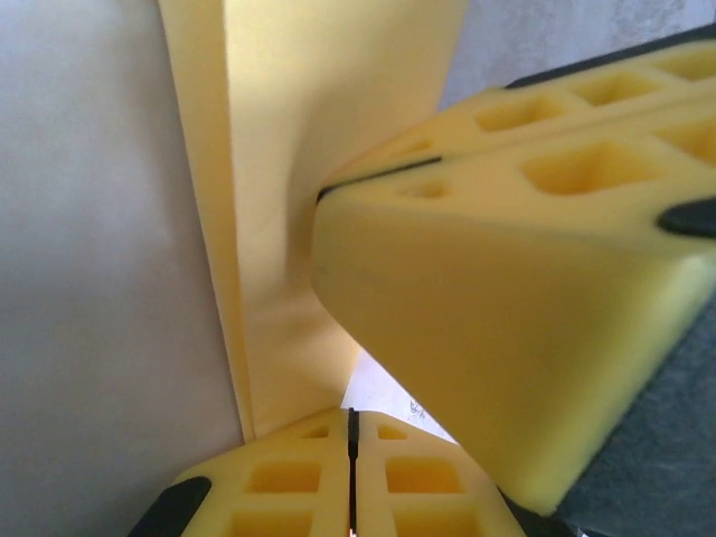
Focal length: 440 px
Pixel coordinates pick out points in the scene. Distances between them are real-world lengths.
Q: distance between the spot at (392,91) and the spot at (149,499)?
7.0 cm
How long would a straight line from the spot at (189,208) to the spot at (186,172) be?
0.5 cm
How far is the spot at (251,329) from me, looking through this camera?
6.4 cm
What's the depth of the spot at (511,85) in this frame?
6.8 cm
